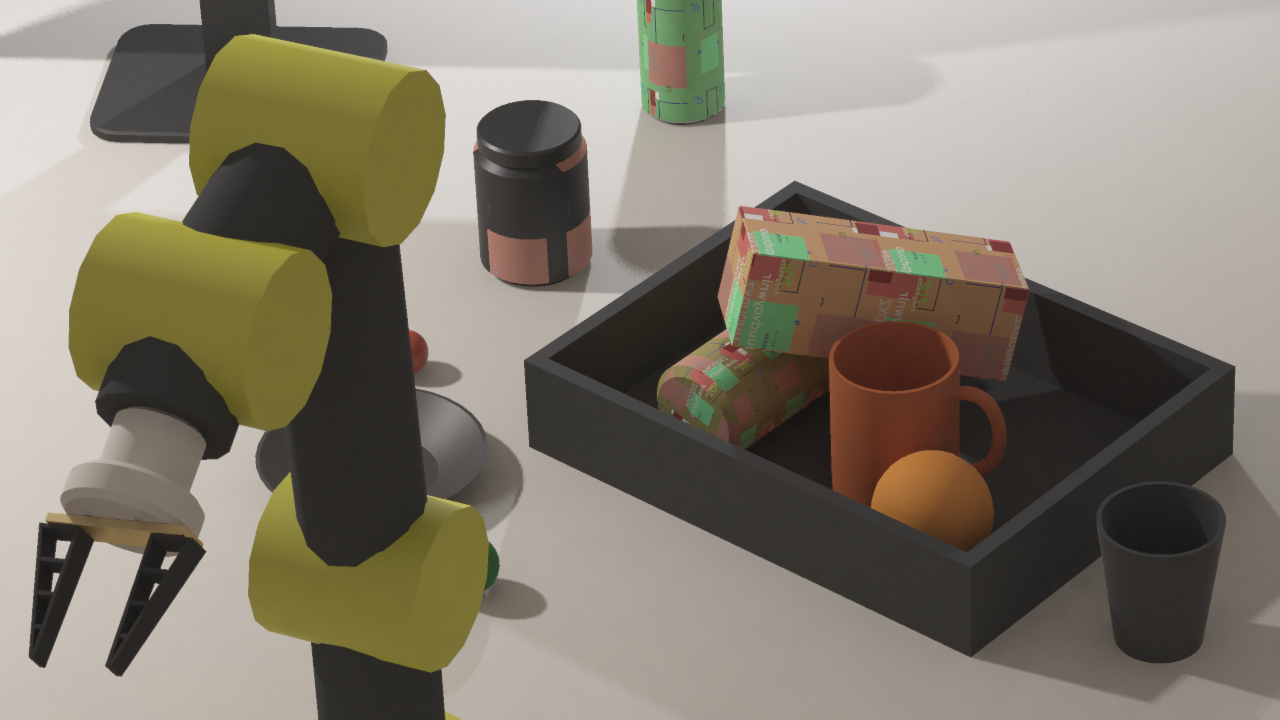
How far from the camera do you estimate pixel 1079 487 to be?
3483mm

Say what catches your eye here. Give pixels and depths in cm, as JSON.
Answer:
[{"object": "box", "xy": [868, 281], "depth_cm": 357.8}, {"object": "jar", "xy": [532, 193], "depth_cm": 379.4}]

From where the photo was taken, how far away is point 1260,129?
3.990m

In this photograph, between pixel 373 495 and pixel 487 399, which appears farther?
pixel 487 399

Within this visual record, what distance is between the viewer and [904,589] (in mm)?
3465

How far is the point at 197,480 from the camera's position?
365.7 centimetres

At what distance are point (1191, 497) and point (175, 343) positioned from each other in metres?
0.817

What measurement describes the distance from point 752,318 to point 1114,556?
1.115 ft

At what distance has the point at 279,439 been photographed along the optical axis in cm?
366.2

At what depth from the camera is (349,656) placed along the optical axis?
322.5cm

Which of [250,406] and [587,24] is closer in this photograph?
[250,406]

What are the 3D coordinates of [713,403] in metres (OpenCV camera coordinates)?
(0.051, 0.030, 3.600)

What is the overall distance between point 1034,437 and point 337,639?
0.658 m

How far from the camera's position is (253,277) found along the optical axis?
2.924 metres

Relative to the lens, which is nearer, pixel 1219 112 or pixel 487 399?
pixel 487 399

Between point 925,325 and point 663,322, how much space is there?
23.3cm

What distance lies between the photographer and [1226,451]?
362.5cm

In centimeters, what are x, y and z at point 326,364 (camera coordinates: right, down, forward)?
(-18.8, 0.3, 308.8)
